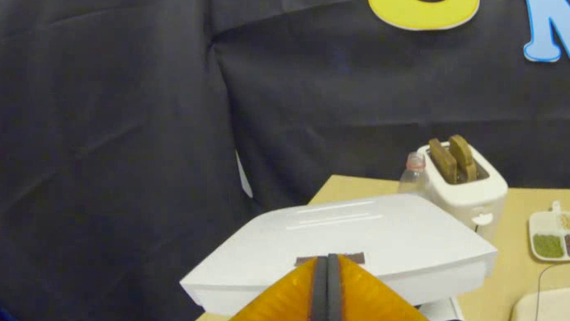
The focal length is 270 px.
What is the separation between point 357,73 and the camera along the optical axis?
661mm

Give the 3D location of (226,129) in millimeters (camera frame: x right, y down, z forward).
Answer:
(-207, -121, 901)

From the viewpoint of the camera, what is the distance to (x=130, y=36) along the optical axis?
59.8 centimetres

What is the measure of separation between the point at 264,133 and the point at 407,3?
0.640 meters

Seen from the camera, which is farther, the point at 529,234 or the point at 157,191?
the point at 157,191

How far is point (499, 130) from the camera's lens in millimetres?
533

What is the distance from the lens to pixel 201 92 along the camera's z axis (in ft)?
2.674

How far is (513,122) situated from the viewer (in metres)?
0.500

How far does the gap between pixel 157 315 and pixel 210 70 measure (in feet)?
3.266

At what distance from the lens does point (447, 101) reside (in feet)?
1.885

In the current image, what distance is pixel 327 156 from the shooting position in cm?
82.7

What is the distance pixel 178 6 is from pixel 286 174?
778mm

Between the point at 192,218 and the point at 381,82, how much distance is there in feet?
2.467

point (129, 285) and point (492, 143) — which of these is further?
point (129, 285)

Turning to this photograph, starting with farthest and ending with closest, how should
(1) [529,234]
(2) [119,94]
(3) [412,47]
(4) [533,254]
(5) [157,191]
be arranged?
(5) [157,191]
(2) [119,94]
(3) [412,47]
(1) [529,234]
(4) [533,254]

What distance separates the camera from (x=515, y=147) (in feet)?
1.722

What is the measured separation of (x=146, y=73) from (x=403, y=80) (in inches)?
28.77

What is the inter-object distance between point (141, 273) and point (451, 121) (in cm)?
106.2

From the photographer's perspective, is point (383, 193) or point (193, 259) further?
point (193, 259)

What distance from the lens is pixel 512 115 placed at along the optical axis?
49.2cm

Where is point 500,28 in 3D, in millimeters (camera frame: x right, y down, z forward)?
(507, -364, 398)

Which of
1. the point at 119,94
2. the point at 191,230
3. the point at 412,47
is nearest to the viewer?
the point at 412,47

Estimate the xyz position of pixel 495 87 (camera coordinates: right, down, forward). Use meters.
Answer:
(0.528, -0.207, 0.488)
